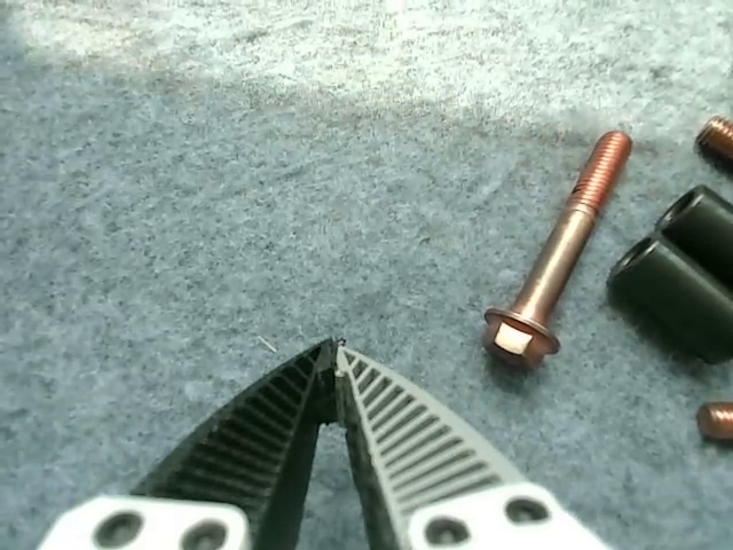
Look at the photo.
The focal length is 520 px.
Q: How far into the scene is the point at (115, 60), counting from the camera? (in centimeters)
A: 16.7 centimeters
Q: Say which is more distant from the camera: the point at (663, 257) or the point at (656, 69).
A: The point at (656, 69)
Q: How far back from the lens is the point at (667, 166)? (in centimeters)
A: 15.6 centimeters
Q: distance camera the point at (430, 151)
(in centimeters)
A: 15.8 centimeters
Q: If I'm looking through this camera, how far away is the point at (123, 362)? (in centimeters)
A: 14.7 centimeters
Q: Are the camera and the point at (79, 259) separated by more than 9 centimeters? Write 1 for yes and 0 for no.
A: 1
